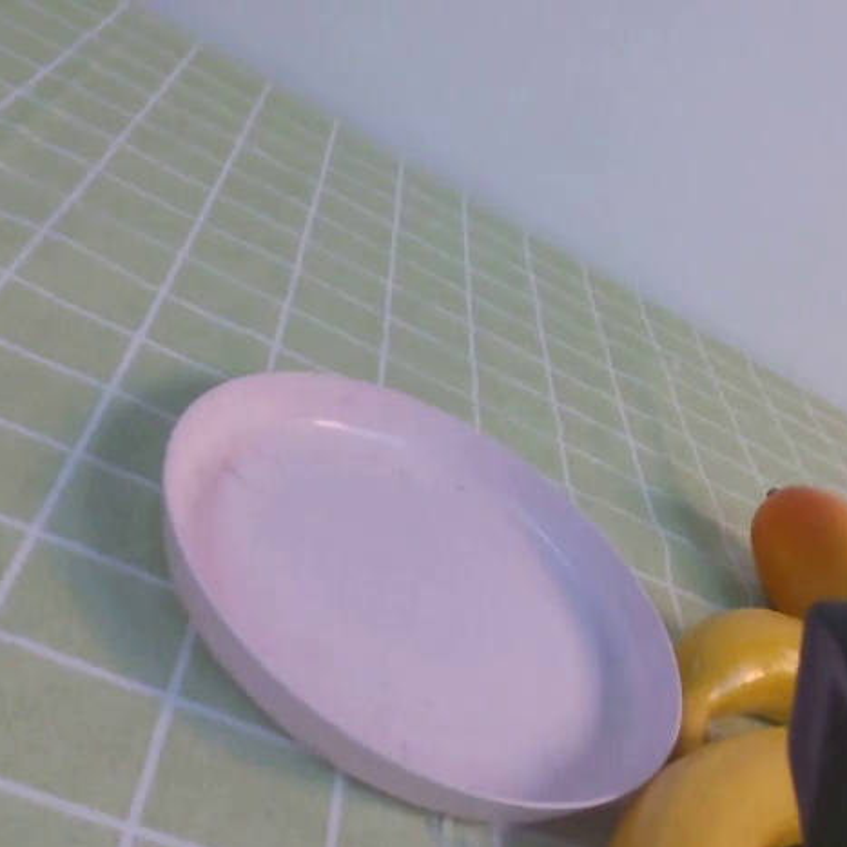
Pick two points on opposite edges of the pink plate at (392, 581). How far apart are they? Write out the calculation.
Real size ≈ 17.9 cm
Edge pixels: (185, 413), (635, 788)
Size in pixels = sqrt((635 - 185)^2 + (788 - 413)^2) = 586 px
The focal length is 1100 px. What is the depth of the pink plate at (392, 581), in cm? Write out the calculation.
Distance from the camera = focal length * real size / size in pixels = 1100 * 17.9 / 586 = 33.6 cm
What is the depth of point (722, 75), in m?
0.71
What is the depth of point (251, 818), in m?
0.27
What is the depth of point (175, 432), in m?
0.33
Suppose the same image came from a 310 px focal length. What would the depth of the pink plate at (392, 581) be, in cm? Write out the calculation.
Distance from the camera = focal length * real size / size in pixels = 310 * 17.9 / 586 = 9.5 cm
